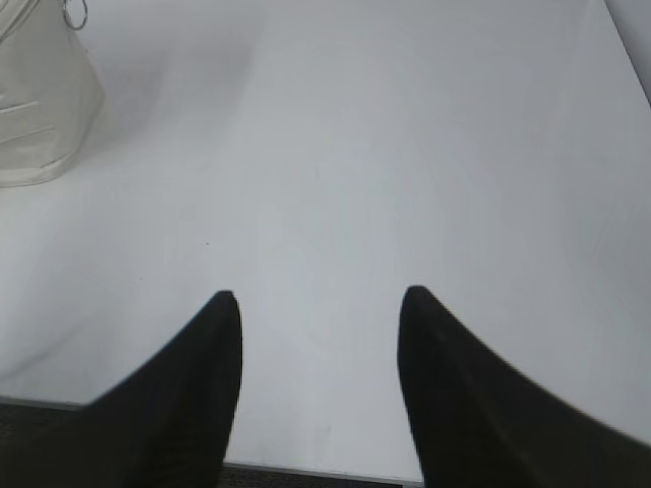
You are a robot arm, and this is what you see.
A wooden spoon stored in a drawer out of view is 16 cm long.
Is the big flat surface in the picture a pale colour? Yes, the flat surface is a pale whitish grey.
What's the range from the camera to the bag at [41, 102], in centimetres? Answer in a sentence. From the viewpoint of this photo, the bag at [41, 102] is 36.5 cm away.
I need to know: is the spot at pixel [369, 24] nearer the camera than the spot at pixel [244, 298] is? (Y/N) N
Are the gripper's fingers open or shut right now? They are open.
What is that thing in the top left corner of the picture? It looks like part of a cream-coloured bag.
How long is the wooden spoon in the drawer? 16 cm
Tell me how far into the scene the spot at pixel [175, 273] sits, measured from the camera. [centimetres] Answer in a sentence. Looking through the camera, the spot at pixel [175, 273] is about 36.5 cm away.
